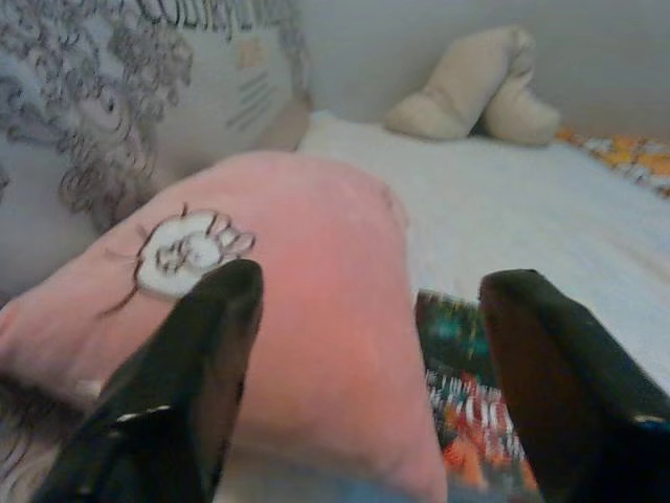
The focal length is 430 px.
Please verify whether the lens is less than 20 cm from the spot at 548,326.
Yes.

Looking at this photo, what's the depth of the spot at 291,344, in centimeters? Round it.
Maybe 25 cm.

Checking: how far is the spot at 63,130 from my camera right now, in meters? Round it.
Roughly 0.30 m from the viewpoint.

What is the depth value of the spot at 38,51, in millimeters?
Roughly 281 mm from the viewpoint.

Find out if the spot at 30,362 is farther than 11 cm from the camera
Yes.

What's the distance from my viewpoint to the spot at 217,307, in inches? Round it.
I'd estimate 3 in.

